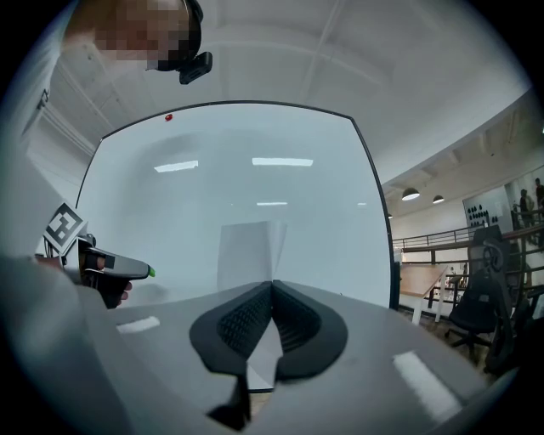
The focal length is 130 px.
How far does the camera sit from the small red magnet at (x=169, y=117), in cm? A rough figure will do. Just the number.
31
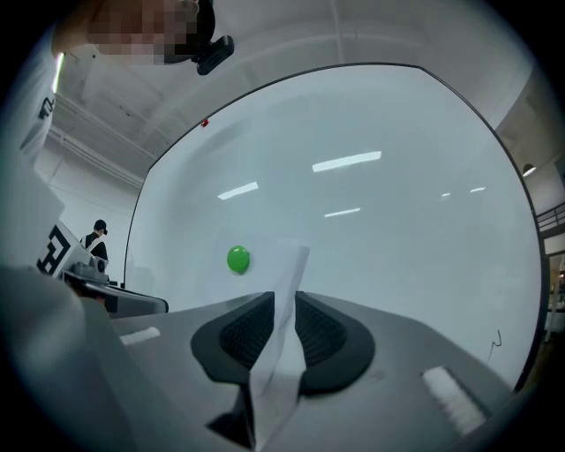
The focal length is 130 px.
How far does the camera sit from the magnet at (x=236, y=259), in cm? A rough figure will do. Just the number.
14
